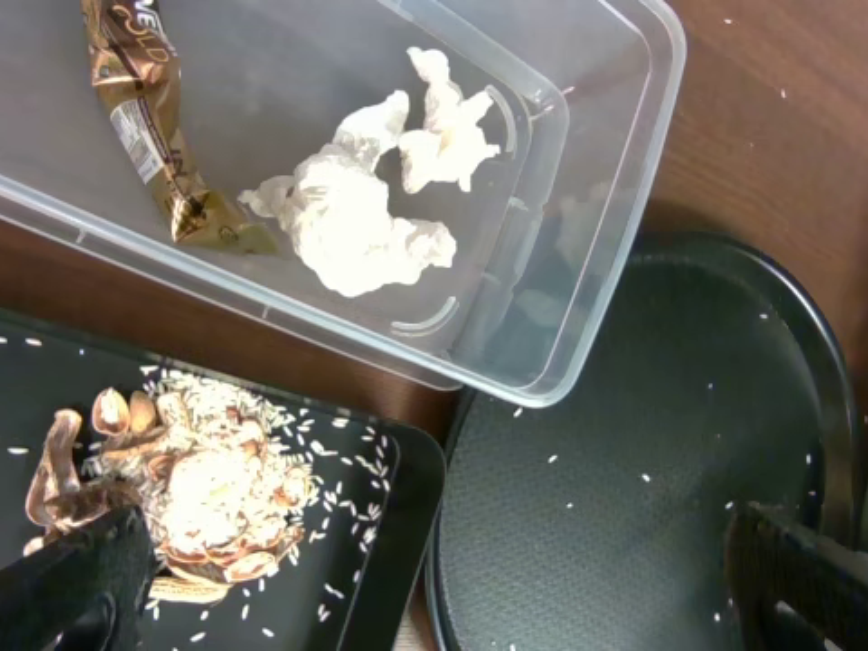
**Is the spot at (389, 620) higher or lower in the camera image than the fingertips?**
The spot at (389, 620) is lower in the camera image.

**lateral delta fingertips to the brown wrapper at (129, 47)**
Maybe 125 millimeters left.

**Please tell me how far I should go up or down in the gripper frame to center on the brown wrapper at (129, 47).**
It's 70 millimeters up in the gripper's frame.

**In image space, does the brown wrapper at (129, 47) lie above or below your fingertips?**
In the shot, the brown wrapper at (129, 47) is above the fingertips.

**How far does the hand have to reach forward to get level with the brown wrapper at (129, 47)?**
Around 188 millimeters forward.

